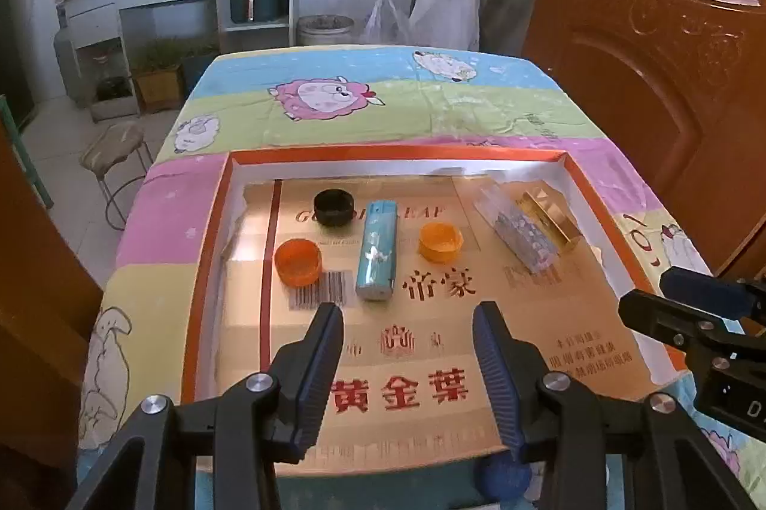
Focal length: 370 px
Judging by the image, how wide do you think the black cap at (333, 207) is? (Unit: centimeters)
3.0 cm
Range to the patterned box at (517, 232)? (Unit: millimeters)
260 mm
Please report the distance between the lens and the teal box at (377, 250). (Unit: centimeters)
23.4 cm
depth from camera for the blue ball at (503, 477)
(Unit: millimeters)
148 mm
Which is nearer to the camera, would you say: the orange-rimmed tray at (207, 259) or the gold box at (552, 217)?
the orange-rimmed tray
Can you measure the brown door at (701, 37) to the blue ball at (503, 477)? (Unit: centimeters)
70.6 cm
